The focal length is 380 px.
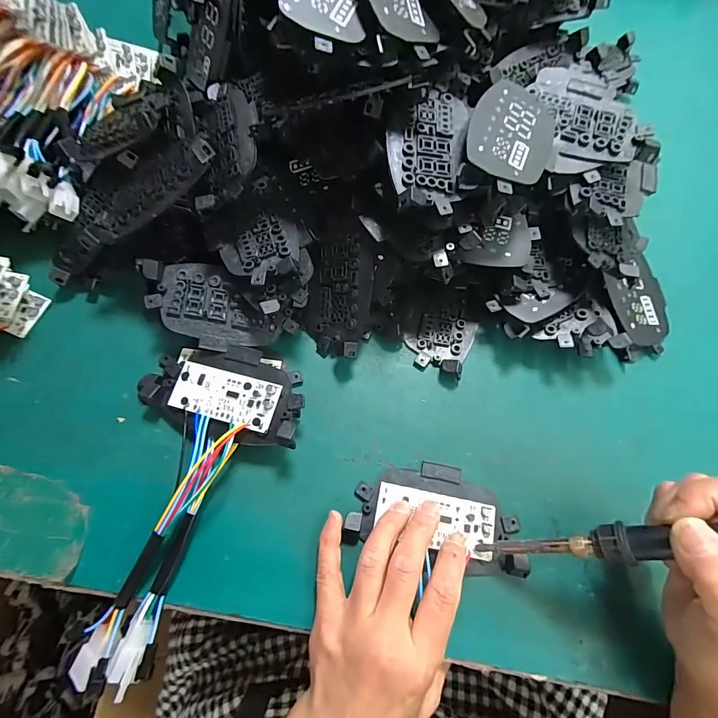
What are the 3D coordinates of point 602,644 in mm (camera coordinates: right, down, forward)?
(155, 182, 243)

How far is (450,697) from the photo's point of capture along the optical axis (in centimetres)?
36.3

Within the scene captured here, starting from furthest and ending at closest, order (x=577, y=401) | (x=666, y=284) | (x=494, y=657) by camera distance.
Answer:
(x=666, y=284) → (x=577, y=401) → (x=494, y=657)

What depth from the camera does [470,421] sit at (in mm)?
299

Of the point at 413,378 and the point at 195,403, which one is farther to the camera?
the point at 413,378

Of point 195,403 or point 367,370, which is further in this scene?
point 367,370

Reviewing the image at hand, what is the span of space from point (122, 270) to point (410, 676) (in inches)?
14.25

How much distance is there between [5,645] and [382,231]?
112.0 cm

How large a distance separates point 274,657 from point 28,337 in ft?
1.183

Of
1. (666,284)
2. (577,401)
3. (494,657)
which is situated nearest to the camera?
(494,657)

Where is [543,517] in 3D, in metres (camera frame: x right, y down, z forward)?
(0.131, 0.113, 0.272)

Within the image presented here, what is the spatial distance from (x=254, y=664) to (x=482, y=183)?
1.503 feet

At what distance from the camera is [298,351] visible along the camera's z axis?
31.6 centimetres

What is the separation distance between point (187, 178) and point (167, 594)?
0.928ft

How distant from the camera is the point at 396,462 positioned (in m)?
0.286

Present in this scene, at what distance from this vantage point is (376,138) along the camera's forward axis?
26.3 centimetres

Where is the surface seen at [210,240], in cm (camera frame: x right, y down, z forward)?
(-11.5, -9.2, 29.7)

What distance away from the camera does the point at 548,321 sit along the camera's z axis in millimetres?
300

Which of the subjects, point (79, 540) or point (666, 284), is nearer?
point (79, 540)

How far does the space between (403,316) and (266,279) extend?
120mm

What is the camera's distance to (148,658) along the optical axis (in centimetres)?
22.8

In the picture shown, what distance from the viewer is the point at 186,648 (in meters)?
0.373

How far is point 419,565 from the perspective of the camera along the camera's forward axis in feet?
0.755
